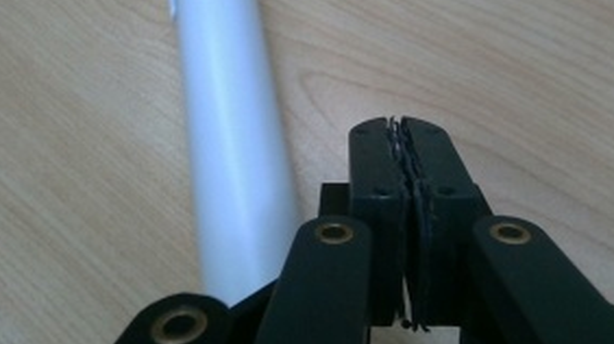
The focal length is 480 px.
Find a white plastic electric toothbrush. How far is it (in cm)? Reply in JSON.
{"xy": [247, 214], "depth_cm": 12.1}
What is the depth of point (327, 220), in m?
0.074
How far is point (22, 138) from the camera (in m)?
0.144
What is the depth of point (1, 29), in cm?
16.2
